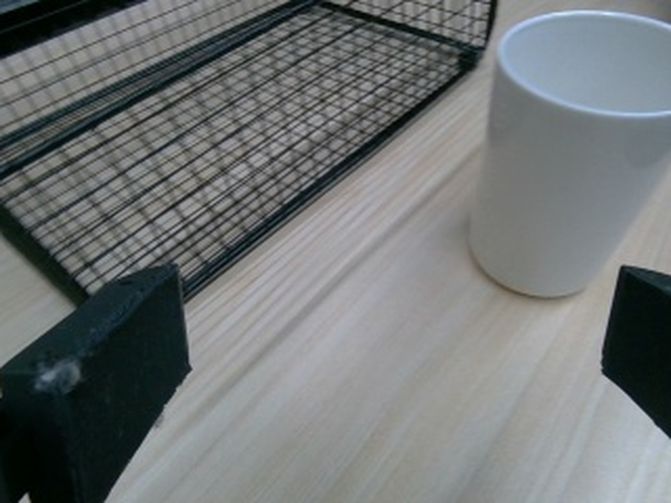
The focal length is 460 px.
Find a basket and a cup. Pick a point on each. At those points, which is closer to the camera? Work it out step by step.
Basket: pixel (193, 126), depth ≈ 30.5 cm
Cup: pixel (590, 147), depth ≈ 14.1 cm
Depths: 14.1 < 30.5
Closer: cup
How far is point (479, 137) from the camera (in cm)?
29.0
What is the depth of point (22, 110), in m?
0.334
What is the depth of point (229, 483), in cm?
16.3
